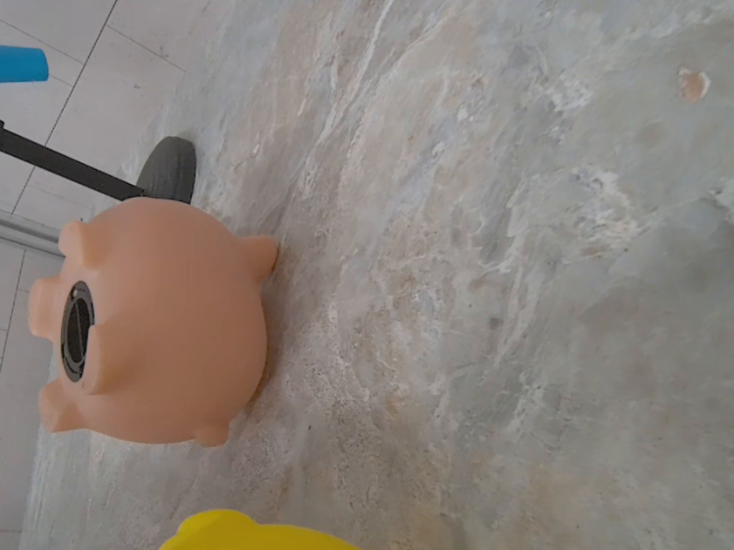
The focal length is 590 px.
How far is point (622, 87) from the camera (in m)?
0.188
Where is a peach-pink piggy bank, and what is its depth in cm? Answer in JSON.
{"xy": [147, 315], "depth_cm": 25.8}
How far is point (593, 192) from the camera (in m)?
0.189
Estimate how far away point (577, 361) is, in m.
0.180
